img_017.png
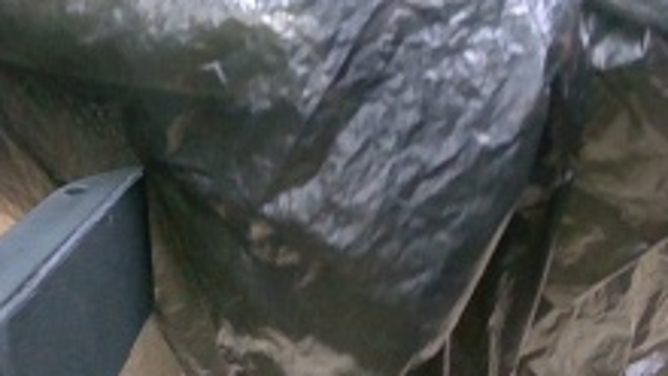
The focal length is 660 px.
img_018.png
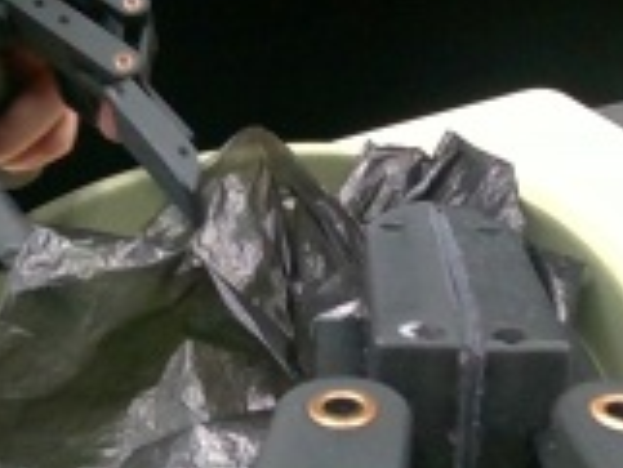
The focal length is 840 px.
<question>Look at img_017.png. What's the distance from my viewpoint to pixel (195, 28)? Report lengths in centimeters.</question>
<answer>7.8 centimetres</answer>
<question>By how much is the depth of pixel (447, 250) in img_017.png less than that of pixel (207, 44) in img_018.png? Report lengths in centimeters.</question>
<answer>123.1 centimetres</answer>
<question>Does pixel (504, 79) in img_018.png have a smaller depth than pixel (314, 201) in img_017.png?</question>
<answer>nope</answer>
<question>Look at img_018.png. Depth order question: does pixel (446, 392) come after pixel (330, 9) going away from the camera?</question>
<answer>nope</answer>
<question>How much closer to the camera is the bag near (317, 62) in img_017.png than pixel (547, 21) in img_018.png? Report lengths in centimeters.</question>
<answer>145.6 centimetres</answer>
